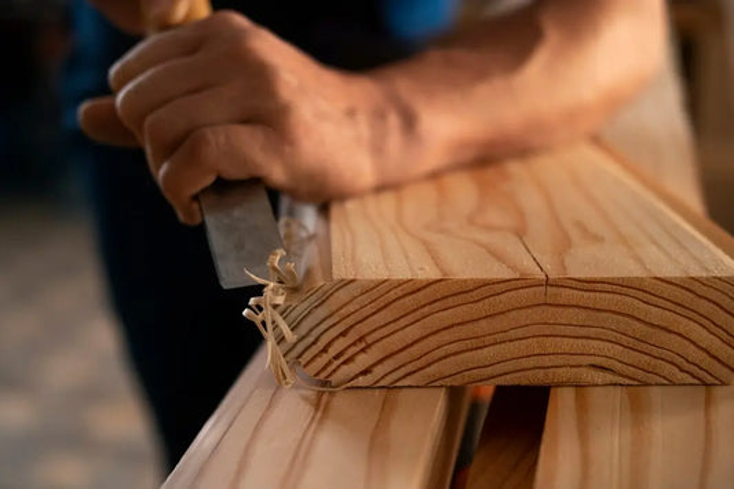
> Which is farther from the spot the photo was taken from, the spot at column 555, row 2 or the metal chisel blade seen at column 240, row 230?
The spot at column 555, row 2 is farther.
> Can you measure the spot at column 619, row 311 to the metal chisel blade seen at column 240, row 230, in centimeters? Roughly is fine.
Roughly 16cm.
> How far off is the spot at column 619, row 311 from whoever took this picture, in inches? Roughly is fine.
The camera is 20in from the spot at column 619, row 311.
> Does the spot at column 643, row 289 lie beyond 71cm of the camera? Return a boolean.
false
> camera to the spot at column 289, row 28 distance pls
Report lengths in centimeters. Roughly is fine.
Close to 84cm.
